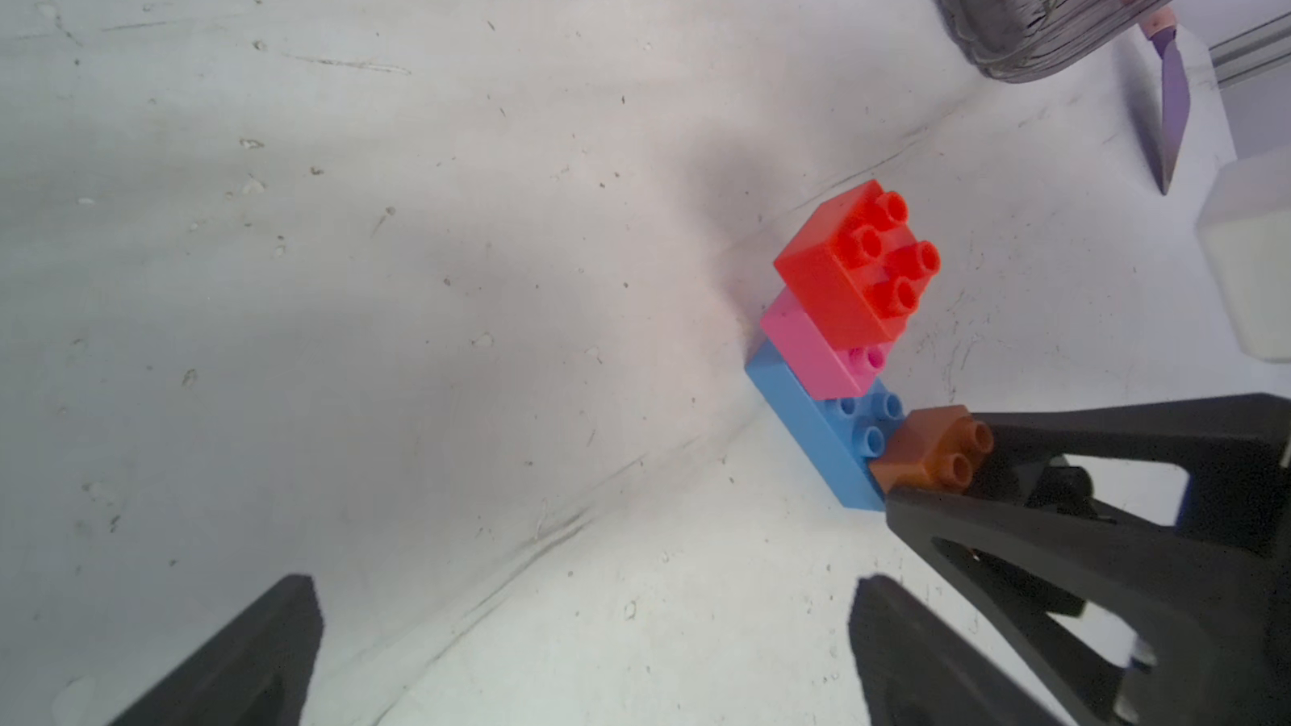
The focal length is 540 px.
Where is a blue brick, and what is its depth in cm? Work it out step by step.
Position in the image: (844, 429)
Edges: (798, 444), (882, 383)
Apparent span = sqrt((882 - 798)^2 + (444 - 383)^2) = 104 px
True span ≈ 3.5 cm
Depth = focal length * true span / apparent span = 540 * 3.5 / 104 = 18.2 cm
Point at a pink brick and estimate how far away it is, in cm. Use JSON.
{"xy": [833, 375], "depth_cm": 16.3}
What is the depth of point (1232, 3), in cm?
50.0
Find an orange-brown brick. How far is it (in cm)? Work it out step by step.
Position in the image: (941, 442)
Edges: (910, 486), (969, 412)
Apparent span = sqrt((969 - 910)^2 + (486 - 412)^2) = 95 px
True span ≈ 3.1 cm
Depth = focal length * true span / apparent span = 540 * 3.1 / 95 = 17.6 cm
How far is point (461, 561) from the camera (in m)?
0.14
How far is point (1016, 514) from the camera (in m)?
0.14
